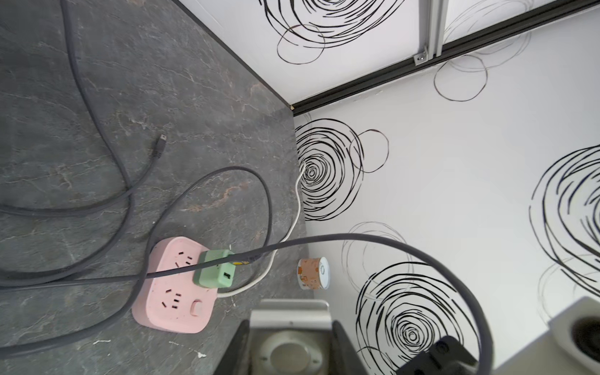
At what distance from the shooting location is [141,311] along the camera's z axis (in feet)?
0.82

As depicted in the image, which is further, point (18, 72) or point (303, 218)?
point (303, 218)

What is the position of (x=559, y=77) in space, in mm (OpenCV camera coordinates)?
(591, -235, 580)

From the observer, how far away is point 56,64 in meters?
0.24

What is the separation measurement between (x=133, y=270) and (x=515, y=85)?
33.54 inches

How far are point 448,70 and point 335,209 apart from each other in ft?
1.54

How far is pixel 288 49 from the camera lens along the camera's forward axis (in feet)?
1.98

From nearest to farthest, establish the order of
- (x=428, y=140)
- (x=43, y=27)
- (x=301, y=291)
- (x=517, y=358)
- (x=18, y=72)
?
(x=517, y=358)
(x=18, y=72)
(x=43, y=27)
(x=301, y=291)
(x=428, y=140)

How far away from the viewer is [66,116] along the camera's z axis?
235 millimetres

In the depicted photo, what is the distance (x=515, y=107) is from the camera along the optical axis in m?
0.61

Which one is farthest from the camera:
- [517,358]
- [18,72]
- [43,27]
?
[43,27]

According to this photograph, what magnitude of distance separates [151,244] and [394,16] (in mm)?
635

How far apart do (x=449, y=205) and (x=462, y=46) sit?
38.9 centimetres

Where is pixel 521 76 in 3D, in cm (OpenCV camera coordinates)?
(53.2, -25.0, 60.9)

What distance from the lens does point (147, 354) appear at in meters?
0.26

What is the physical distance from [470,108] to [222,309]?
722mm

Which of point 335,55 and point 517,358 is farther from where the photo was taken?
point 335,55

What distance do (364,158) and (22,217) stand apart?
70.0cm

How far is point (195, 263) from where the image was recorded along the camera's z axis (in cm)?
30.7

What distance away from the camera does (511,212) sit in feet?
1.91

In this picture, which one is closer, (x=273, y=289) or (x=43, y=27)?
(x=43, y=27)

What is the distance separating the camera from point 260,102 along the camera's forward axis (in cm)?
60.7

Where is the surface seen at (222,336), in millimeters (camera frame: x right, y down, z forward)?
(-119, 215, 364)
